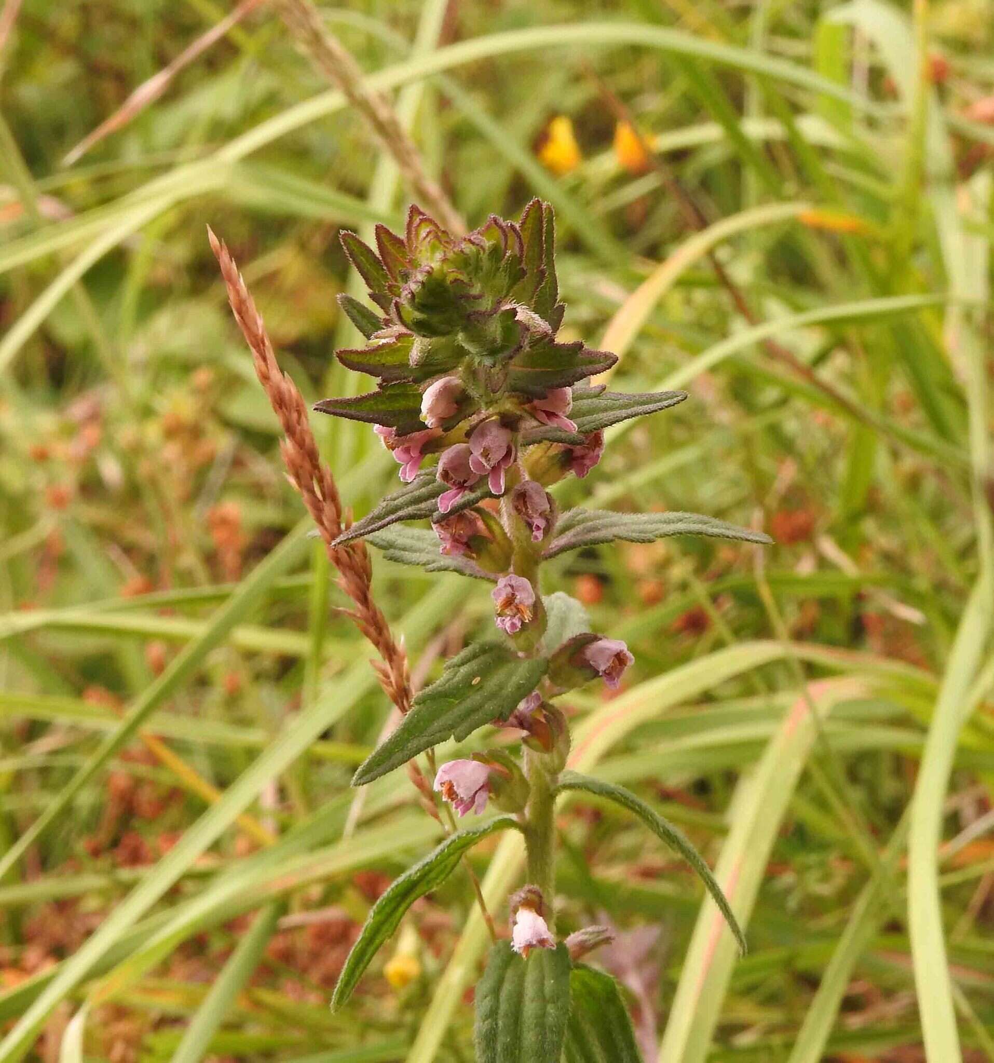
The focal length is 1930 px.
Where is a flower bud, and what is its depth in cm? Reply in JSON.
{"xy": [588, 661], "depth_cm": 21.7}
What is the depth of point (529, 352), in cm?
19.8
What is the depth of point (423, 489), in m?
0.206
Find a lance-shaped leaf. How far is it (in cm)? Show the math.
Pixel: (638, 528)
Edge pixels: (557, 528), (765, 535)
Apparent size = √((765 − 557)² + (535 − 528)²) = 208 px
Physical size ≈ 2.2 cm
Depth = focal length × physical size ÷ apparent size = 1930 × 2.2 ÷ 208 = 20.4 cm
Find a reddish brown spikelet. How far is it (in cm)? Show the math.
Pixel: (314, 482)
Edge pixels: (212, 232), (407, 708)
Apparent size = √((407 − 212)² + (708 − 232)²) = 514 px
Physical size ≈ 6.3 cm
Depth = focal length × physical size ÷ apparent size = 1930 × 6.3 ÷ 514 = 23.7 cm
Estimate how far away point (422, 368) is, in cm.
19.8
